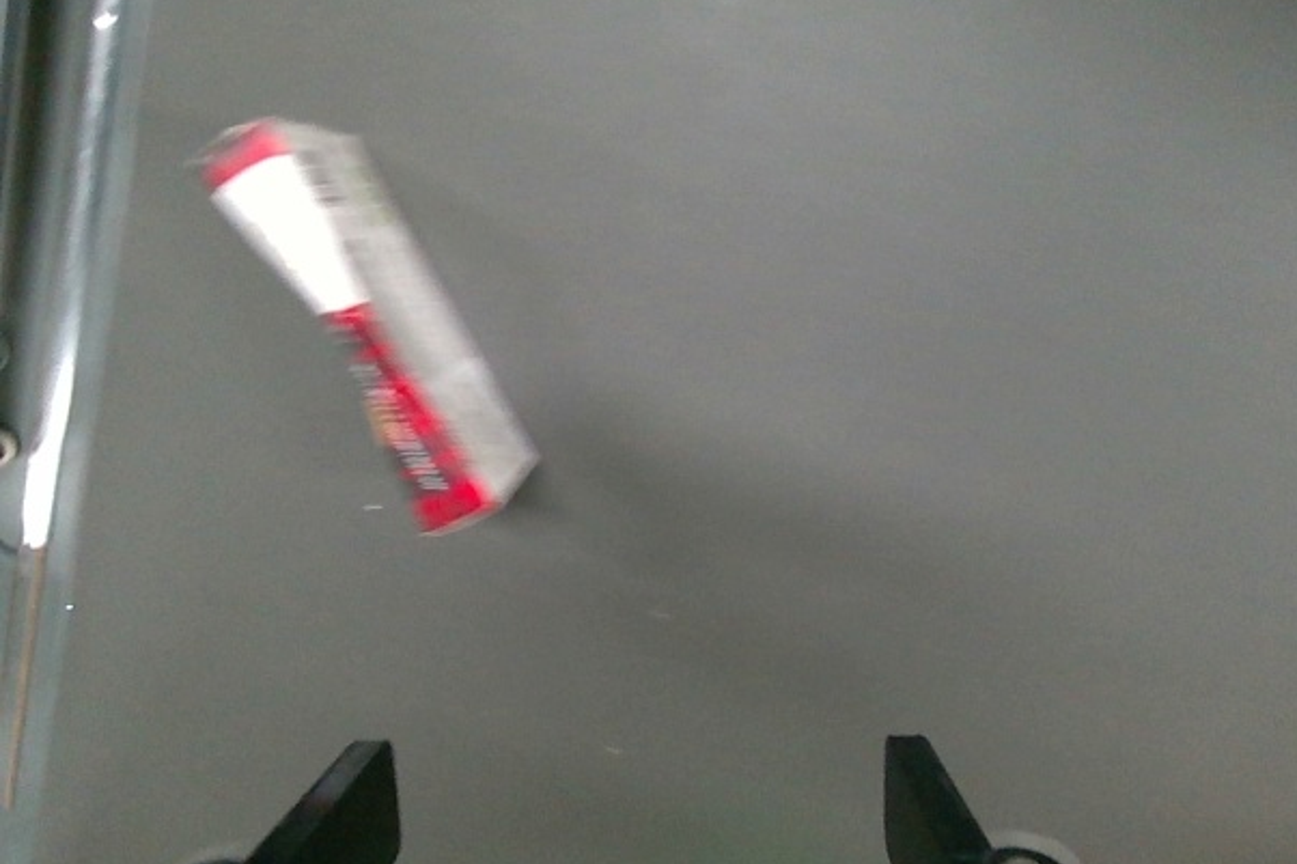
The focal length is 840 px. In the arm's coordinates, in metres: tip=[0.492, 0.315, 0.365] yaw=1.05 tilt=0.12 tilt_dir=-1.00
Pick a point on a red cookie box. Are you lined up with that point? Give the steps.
Red cookie box: pixel (369, 347)
Where the gripper would land: (704, 404)
Error right in the picture: about -0.159 m
Error up in the picture: about 0.047 m
Picture right, in the arm's axes = (cos(yaw), sin(yaw)) = (cos(1.05), sin(1.05)) = (0.498, 0.867)
Picture up, in the arm's axes = (-sin(yaw), cos(yaw)) = (-0.867, 0.498)
Move = error right * picture right + error up * picture up = -0.159 * (0.498, 0.867) + 0.047 * (-0.867, 0.498) = (-0.120, -0.114) m
Goal = tip + move = (0.492, 0.315) + (-0.120, -0.114) = (0.372, 0.201) m
Distance to move = sqrt((-0.120)^2 + (-0.114)^2) = 0.166 m
Lined up (within 0.02 m)? 0.166 >= 0.02, so no
